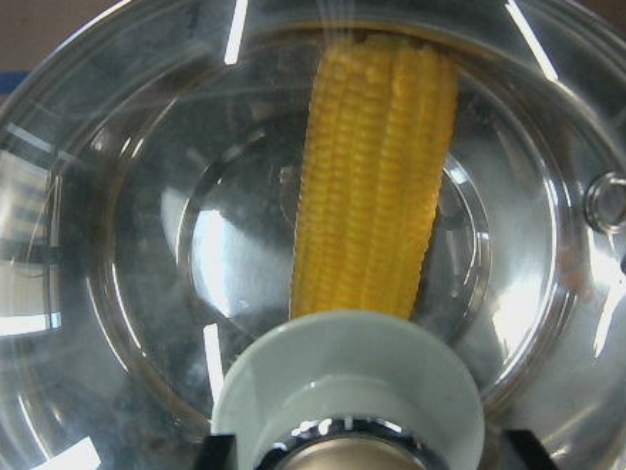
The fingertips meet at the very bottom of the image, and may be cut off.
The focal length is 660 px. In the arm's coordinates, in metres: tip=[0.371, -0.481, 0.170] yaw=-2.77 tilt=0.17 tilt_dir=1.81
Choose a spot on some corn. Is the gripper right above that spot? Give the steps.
Corn: pixel (382, 106)
Spot straight below the gripper: (367, 462)
Offset right in the image ≈ 0.007 m
Offset up in the image ≈ 0.079 m
Image right, in the arm's axes = (cos(yaw), sin(yaw)) = (cos(-2.77), sin(-2.77)) = (-0.932, -0.363)
Image up, in the arm's axes = (-sin(yaw), cos(yaw)) = (0.363, -0.932)
Move = offset right × image right + offset up × image up = 0.007 × (-0.932, -0.363) + 0.079 × (0.363, -0.932) = (0.022, -0.076) m
Goal = tip + move = (0.371, -0.481) + (0.022, -0.076) = (0.393, -0.557) m
Length of the move = √(0.022² + (-0.076)²) = 0.079 m
Lined up (within 0.02 m)? 0.079 ≥ 0.02, so no
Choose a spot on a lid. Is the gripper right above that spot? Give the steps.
Lid: pixel (113, 262)
Spot straight below the gripper: (367, 462)
Offset right in the image ≈ -0.097 m
Offset up in the image ≈ 0.014 m
Image right, in the arm's axes = (cos(yaw), sin(yaw)) = (cos(-2.77), sin(-2.77)) = (-0.932, -0.363)
Image up, in the arm's axes = (-sin(yaw), cos(yaw)) = (0.363, -0.932)
Move = offset right × image right + offset up × image up = -0.097 × (-0.932, -0.363) + 0.014 × (0.363, -0.932) = (0.095, 0.022) m
Goal = tip + move = (0.371, -0.481) + (0.095, 0.022) = (0.466, -0.459) m
Length of the move = √(0.095² + 0.022²) = 0.098 m
Lined up (within 0.02 m)? 0.098 ≥ 0.02, so no
